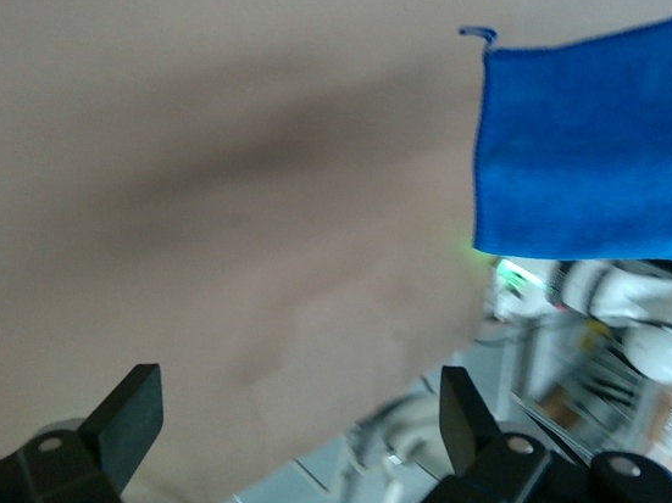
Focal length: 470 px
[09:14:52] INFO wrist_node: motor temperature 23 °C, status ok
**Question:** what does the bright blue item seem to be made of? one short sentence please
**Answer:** it looks like it's made of soft, fuzzy fabric.

**Question:** How far is the towel located at 595,151 from my fingertips? Round it.
**Answer:** 28 centimetres.

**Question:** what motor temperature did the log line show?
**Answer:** 23 °c

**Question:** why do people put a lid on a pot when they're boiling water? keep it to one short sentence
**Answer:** a lid traps heat so the water boils faster.

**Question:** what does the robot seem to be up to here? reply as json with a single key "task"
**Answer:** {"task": "handling a cloth, maybe to pick it up or fold it"}

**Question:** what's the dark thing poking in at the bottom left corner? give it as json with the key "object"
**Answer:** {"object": "gripper finger"}

